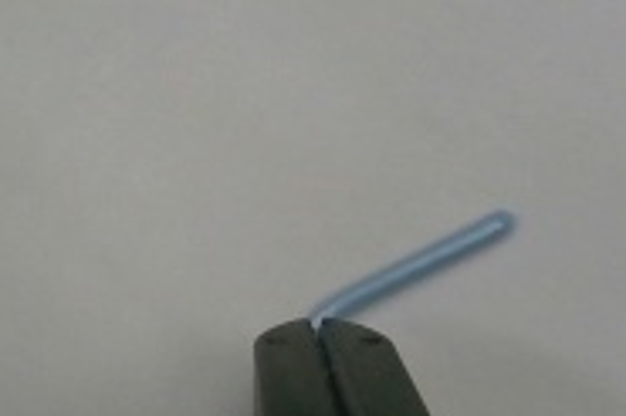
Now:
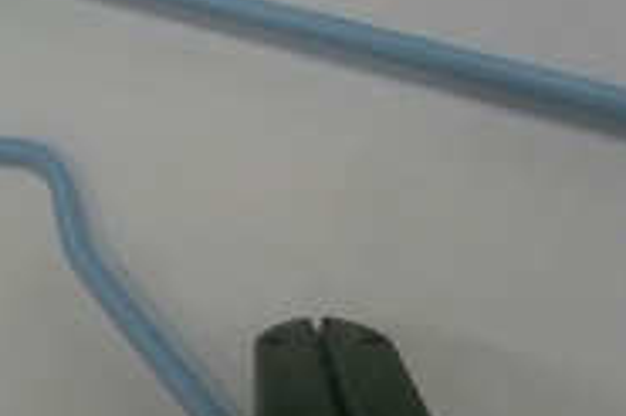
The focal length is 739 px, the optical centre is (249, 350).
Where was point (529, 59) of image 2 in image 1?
out of view
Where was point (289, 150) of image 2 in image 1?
out of view
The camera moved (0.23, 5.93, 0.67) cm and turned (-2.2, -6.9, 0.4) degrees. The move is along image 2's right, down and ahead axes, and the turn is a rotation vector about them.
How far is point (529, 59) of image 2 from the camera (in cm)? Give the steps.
Same point in image 1: out of view, so can't triangulate
Estimated depth ≈ 11.4 cm
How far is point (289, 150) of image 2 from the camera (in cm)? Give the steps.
Same point in image 1: out of view, so can't triangulate
Estimated depth ≈ 12.2 cm
